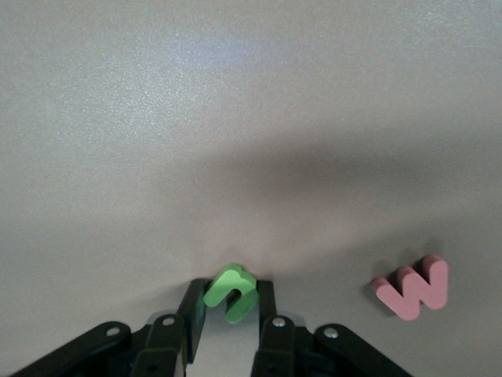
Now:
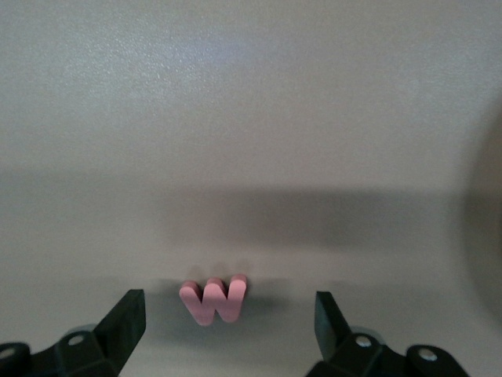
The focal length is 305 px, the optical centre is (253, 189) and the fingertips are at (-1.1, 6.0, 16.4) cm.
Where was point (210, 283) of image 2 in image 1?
[407, 274]
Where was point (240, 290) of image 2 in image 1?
[442, 271]
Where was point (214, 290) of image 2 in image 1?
[414, 280]
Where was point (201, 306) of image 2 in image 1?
[403, 301]
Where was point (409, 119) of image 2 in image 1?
out of view
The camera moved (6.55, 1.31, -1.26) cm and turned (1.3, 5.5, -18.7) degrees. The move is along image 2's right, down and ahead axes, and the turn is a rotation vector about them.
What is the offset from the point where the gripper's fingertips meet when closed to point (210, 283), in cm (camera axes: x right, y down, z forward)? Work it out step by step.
In image 1: (407, 274)
Lens distortion: small
Corrected for the turn = (407, 274) rotated by (-1.3, -5.5, 18.7) degrees = (339, 317)
Parallax in x = 339 - 210 = 129 px
Pixels from centre = 339 - 253 = 86 px
Depth = (focal length * move right - pixels from centre * move ahead) / parallax = (305 * 6.55 - 86 * (-1.26)) / 129 = (1997.75 - (-108.36)) / 129 = 2106.11 / 129 = 16.3 cm
Right of the camera = (x - centre x) * depth / focal length = (210 - 253) * 16.3 / 305 = -2.3 cm
Down from the camera = (y - centre y) * depth / focal length = (283 - 189) * 16.3 / 305 = 5.0 cm
Offset = (right, down, depth) - fingertips = (-2.3, 5.0, 16.3) - (-1.1, 6.0, 16.4) = (-1.2, -1.0, -0.1) cm
Between the fingers? yes
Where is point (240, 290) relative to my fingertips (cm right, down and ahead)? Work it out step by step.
In image 1: (442, 271)
Lens distortion: small
Corrected for the turn = (442, 271) rotated by (-1.3, -5.5, 18.7) degrees = (370, 324)
Parallax in x = 370 - 240 = 130 px
Pixels from centre = 370 - 253 = 117 px
Depth = (focal length * move right - pixels from centre * move ahead) / parallax = (305 * 6.55 - 117 * (-1.26)) / 130 = (1997.75 - (-147.42)) / 130 = 2145.17 / 130 = 16.5 cm
Right of the camera = (x - centre x) * depth / focal length = (240 - 253) * 16.5 / 305 = -0.7 cm
Down from the camera = (y - centre y) * depth / focal length = (290 - 189) * 16.5 / 305 = 5.5 cm
Offset = (right, down, depth) - fingertips = (-0.7, 5.5, 16.5) - (-1.1, 6.0, 16.4) = (0.4, -0.5, 0.1) cm
Between the fingers? yes
